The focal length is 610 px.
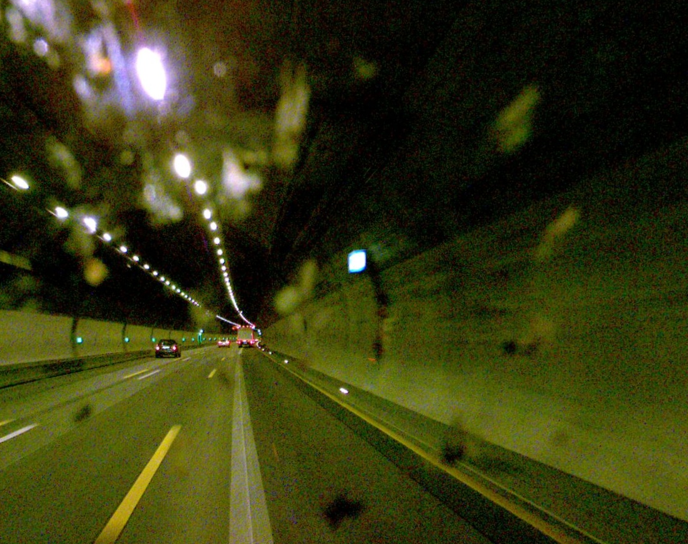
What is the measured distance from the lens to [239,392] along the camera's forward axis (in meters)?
16.5

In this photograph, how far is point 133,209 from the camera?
94.2ft

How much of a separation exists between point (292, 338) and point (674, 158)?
41569 millimetres

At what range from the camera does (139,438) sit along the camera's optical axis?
852 centimetres

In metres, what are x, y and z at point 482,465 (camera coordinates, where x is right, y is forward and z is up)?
(1.47, 6.99, -2.12)

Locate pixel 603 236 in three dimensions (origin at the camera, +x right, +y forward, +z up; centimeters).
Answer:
(248, 671, 31)

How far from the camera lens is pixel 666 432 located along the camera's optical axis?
18.2 feet

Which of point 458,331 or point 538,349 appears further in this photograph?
point 458,331

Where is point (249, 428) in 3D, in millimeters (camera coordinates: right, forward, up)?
(-1605, 9842, -2557)

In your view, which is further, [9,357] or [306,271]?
[9,357]

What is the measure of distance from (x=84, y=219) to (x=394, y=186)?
68.1 ft

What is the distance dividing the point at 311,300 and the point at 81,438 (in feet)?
66.1

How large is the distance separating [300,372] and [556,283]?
58.5 ft

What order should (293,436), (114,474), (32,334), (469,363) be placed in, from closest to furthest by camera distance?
(114,474)
(293,436)
(469,363)
(32,334)

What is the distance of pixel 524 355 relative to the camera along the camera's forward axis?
8283 millimetres

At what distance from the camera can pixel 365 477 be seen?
6.52 metres

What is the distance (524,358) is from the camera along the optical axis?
8255 mm

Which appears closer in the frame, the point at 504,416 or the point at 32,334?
the point at 504,416

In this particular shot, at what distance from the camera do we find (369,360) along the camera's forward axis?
54.2ft

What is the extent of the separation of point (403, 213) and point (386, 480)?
6631 mm

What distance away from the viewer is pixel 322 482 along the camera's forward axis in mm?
6271

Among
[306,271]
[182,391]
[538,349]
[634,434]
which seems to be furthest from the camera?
[306,271]

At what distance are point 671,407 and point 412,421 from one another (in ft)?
16.9
